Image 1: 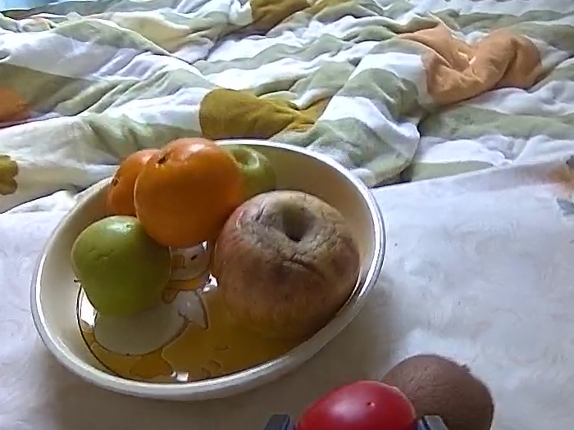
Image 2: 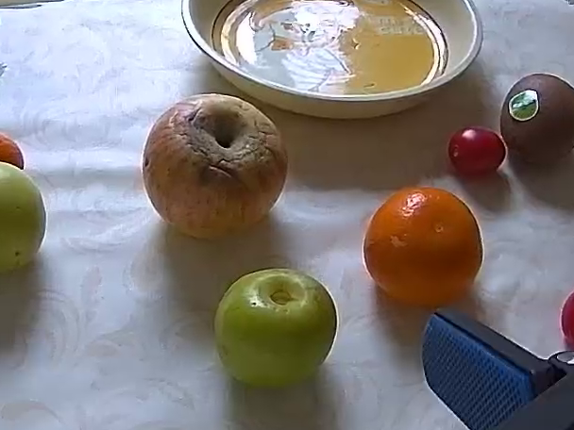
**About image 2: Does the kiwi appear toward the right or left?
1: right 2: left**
1

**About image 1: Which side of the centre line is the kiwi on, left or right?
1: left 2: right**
2

